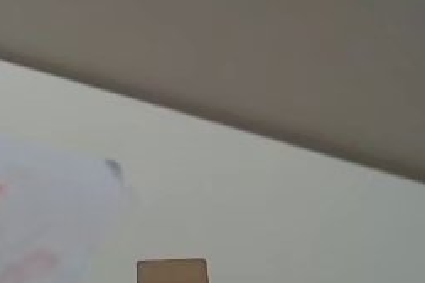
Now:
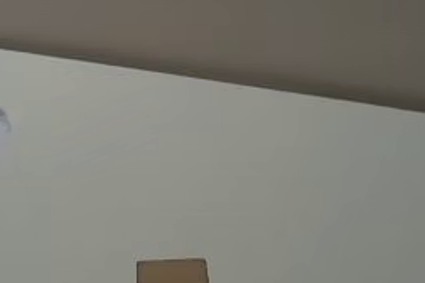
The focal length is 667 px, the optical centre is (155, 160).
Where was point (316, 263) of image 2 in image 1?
out of view
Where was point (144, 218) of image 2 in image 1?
out of view
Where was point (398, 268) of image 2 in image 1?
out of view
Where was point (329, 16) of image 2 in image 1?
out of view
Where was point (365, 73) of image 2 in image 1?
out of view
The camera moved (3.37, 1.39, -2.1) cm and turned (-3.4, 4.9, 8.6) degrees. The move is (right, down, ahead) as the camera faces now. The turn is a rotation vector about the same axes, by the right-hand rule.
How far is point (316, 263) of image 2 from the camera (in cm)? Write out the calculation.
Same point in image 1: out of view, so can't triangulate
Depth by eye ≈ 29.8 cm
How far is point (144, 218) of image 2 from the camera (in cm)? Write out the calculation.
Same point in image 1: out of view, so can't triangulate
Depth by eye ≈ 31.6 cm
